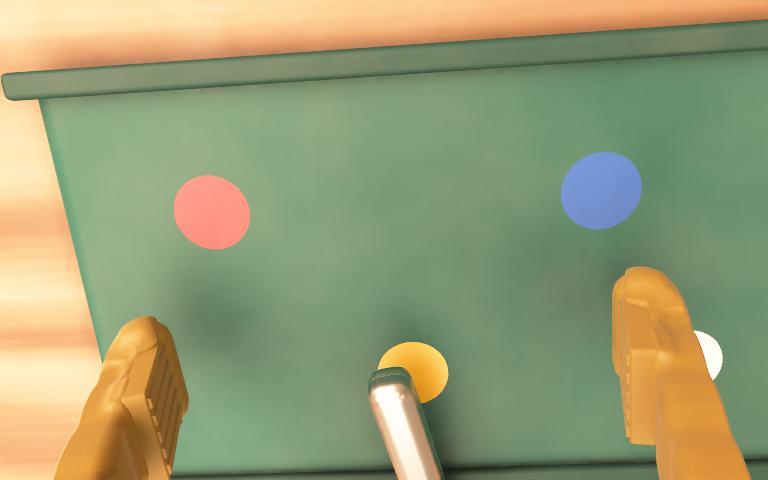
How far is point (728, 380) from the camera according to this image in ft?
0.645

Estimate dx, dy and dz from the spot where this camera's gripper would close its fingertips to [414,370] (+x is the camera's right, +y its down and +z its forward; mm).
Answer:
(8, 15, 26)

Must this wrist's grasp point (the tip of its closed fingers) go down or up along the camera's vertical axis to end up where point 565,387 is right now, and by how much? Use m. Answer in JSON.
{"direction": "down", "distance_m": 0.020}

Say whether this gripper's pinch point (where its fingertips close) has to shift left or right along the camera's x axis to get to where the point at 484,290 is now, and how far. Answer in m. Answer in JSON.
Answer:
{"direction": "right", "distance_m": 0.030}

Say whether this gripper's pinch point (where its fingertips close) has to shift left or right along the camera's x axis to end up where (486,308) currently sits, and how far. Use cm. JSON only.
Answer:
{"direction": "right", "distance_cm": 3.1}

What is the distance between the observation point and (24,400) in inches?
8.91

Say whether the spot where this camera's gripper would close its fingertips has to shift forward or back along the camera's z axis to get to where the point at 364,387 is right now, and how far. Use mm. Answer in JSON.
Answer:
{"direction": "forward", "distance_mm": 28}

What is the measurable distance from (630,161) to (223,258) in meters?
0.129

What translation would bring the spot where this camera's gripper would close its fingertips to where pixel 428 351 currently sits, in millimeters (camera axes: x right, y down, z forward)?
(13, 8, 23)

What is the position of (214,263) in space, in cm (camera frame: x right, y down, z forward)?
(-5.5, 0.8, 19.0)

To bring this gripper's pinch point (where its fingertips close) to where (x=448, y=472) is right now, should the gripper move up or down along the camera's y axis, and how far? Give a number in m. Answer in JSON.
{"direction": "down", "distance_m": 0.052}

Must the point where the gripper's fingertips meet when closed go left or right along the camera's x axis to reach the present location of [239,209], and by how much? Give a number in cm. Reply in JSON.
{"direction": "left", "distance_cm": 4.7}

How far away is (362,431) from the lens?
20.8 cm

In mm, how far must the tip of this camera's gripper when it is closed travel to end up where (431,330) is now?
25

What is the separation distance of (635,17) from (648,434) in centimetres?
11.9

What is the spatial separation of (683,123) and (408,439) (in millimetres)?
123

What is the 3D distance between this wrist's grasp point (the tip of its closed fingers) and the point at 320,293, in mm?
32

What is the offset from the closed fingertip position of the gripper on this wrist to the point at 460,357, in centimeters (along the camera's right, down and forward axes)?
(2.4, 1.0, 2.3)

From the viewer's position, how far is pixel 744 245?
0.597 feet

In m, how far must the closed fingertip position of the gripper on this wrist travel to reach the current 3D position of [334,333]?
0.029
